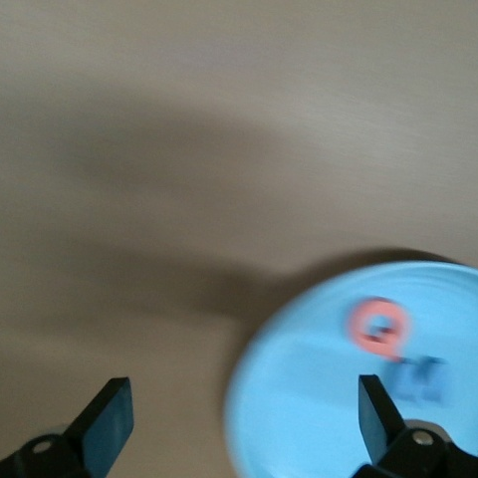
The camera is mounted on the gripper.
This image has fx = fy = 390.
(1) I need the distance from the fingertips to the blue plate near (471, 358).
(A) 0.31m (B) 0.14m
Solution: (B) 0.14m
